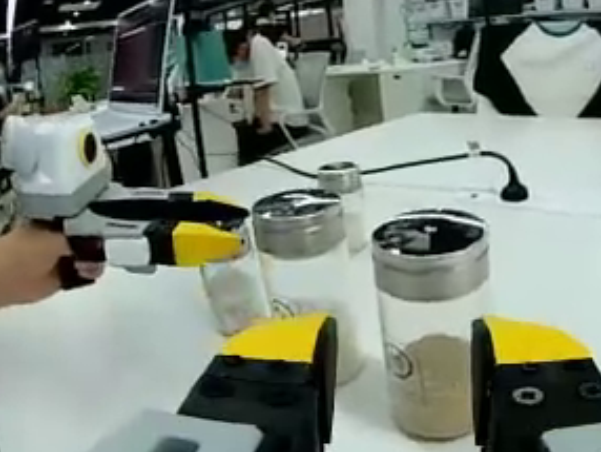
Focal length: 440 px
(1) depth of pixel [404, 158]
Measure in mm. A rough figure will do.
Solution: 787 millimetres
(2) I need to know which is nearer the camera, pixel [438, 68] or pixel [76, 207].
Solution: Pixel [76, 207]
(3) Not the pixel distance, the real one: how far is pixel [47, 169] from pixel [404, 158] in mm? A rough figure will do.
Solution: 633 millimetres
(4) Along the viewing direction, how far away is pixel [534, 299] in mm? A rough figure will do.
Solution: 319 millimetres
(5) Find the real distance, not the image one, between pixel [534, 299] and pixel [566, 5]. Measure in mm. A rough figure will do.
Solution: 5036 millimetres
(6) how far away is pixel [566, 5] from the camera in this shot
Measure in mm. A rough figure will do.
Solution: 3798 millimetres
(7) How far does pixel [47, 169] lie from the point of view of this shot in mm? A rough figure will do.
Solution: 285 millimetres
